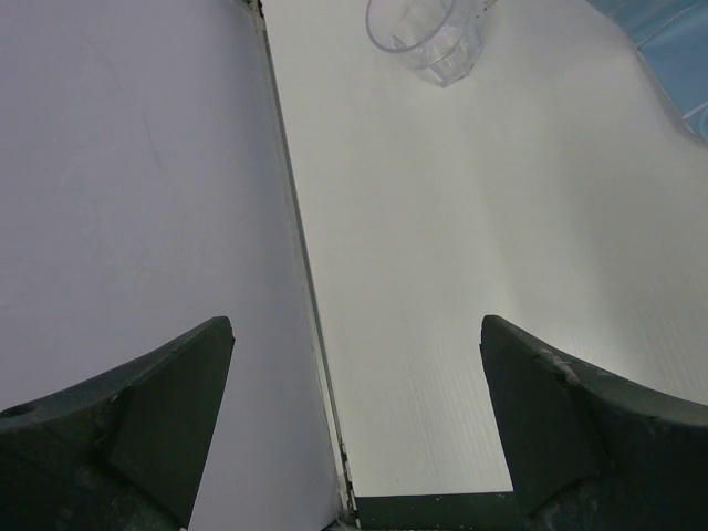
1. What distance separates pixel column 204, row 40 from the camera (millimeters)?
546 mm
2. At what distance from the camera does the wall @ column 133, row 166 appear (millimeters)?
411 mm
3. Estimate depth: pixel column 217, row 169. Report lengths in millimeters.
500 mm
